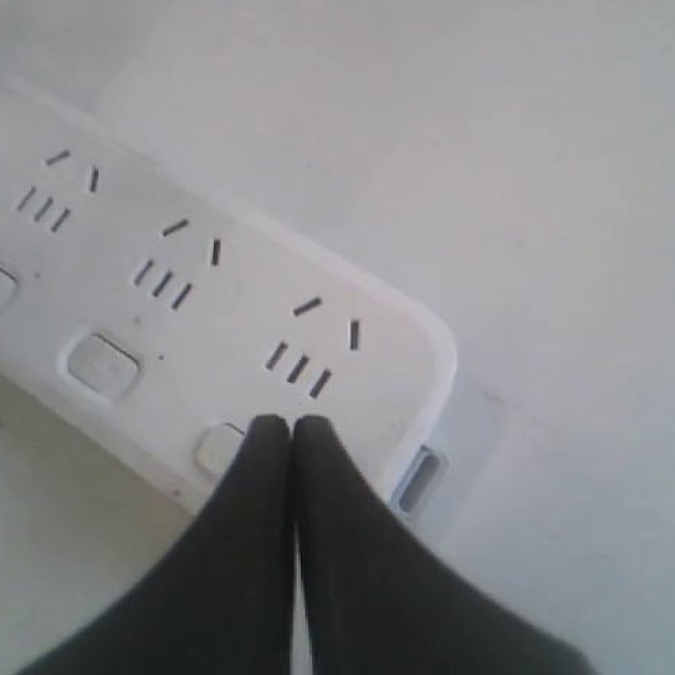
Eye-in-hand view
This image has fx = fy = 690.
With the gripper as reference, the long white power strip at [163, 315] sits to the left.
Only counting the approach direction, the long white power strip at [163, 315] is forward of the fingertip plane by 5 centimetres.
